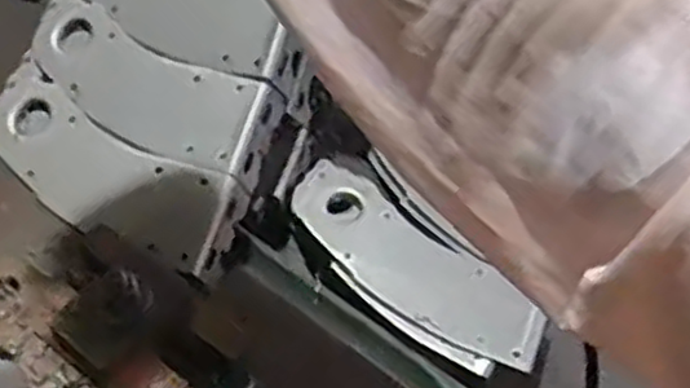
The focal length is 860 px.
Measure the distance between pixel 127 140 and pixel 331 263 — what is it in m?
0.147

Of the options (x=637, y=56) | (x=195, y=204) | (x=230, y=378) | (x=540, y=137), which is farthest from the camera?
(x=195, y=204)

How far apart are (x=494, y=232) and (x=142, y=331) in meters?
0.221

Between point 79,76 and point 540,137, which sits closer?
point 540,137

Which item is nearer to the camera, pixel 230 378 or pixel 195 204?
pixel 230 378

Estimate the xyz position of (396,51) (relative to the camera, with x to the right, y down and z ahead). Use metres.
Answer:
(0.015, -0.042, 0.255)

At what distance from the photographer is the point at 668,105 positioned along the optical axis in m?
0.225

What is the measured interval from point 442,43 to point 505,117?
28 mm

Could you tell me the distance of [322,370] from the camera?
457 millimetres

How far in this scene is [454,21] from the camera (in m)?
0.240

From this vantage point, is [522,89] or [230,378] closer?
[522,89]

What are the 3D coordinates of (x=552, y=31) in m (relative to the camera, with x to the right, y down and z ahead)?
(0.055, -0.043, 0.230)

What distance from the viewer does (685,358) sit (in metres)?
0.245

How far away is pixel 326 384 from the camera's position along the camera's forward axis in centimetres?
45.3

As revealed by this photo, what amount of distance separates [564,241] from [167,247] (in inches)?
11.20

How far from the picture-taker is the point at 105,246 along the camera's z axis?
0.465m

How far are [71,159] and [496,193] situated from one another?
1.100ft

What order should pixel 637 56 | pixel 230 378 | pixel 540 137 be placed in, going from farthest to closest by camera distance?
pixel 230 378, pixel 540 137, pixel 637 56

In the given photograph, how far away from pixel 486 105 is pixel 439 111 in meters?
0.014

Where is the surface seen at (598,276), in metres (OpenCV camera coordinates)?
(0.075, 0.024, 0.255)

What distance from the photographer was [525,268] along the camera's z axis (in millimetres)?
271

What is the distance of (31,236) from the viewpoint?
0.496 m

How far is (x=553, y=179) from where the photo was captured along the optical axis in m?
0.250
